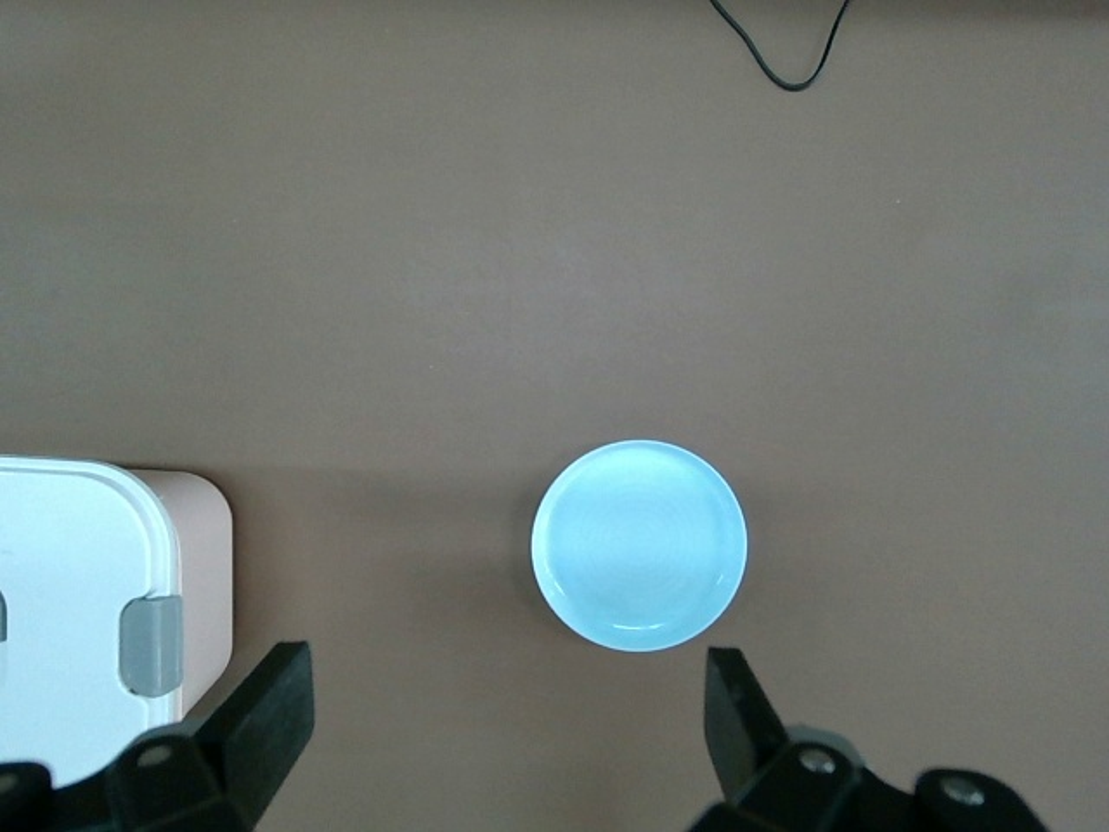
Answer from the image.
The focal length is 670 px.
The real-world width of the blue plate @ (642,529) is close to 18.5 cm.
